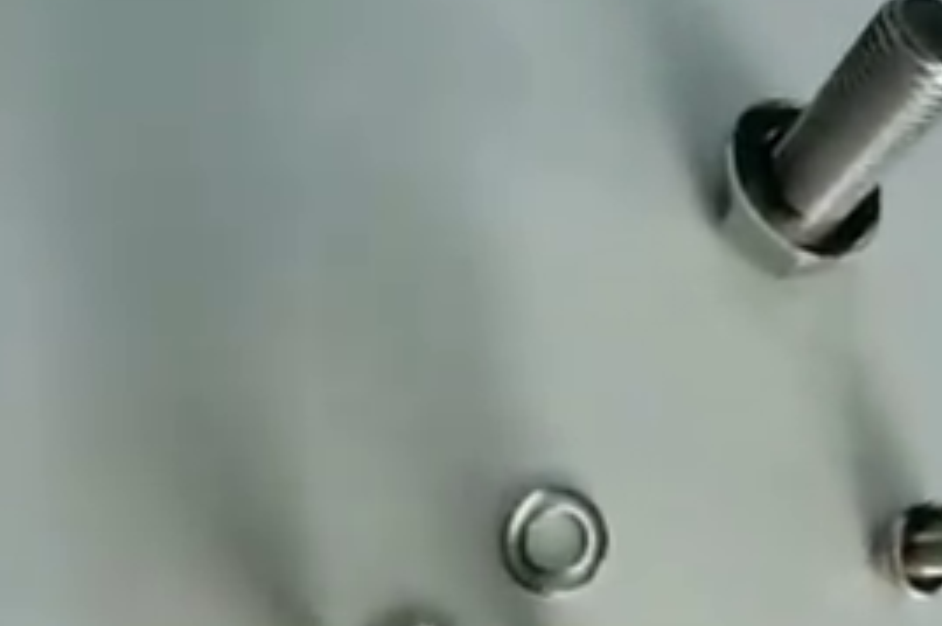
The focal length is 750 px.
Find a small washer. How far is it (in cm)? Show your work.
Position in the image: (558, 529)
Endpoints: (555, 487), (555, 596)
Apparent span = 596 - 487 = 109 px
True span ≈ 1.9 cm
Distance from the camera = focal length × true span / apparent span = 750 × 1.9 / 109 = 13.1 cm
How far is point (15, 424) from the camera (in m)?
0.135
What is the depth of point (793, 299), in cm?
13.7
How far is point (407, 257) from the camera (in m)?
0.142
